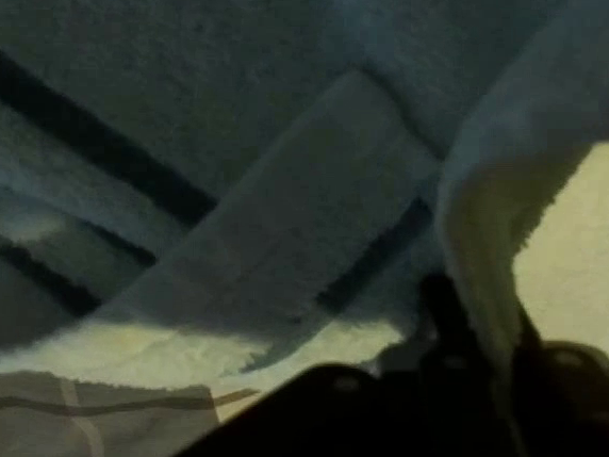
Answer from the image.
Kindly provide the distance between the surface at (314, 134) and the surface at (368, 349).
A: 76 mm
B: 48 mm
C: 30 mm
D: 123 mm
B
depth of the surface at (14, 450)
A: 2231 mm
B: 4850 mm
C: 472 mm
D: 1026 mm
C
How far from the surface at (214, 287) is the surface at (14, 450)?
A: 172 mm
B: 80 mm
C: 370 mm
C
Determine whether the surface at (499, 123) is positioned farther from the camera than the surface at (214, 287).
A: No
B: Yes
A
What's the depth to the surface at (358, 218)?
A: 73 mm
B: 33 mm
C: 158 mm
C
Range to the surface at (368, 349)?
A: 167 mm
B: 359 mm
A
